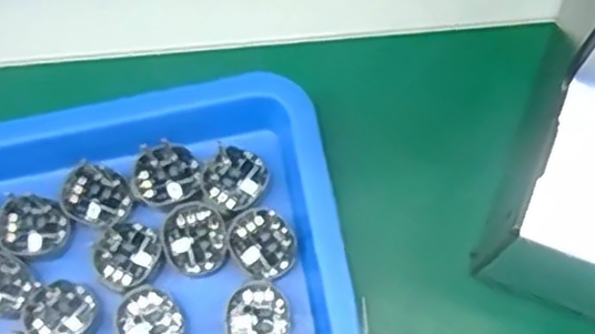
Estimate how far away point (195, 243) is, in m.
0.298
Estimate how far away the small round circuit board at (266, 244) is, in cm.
30.0
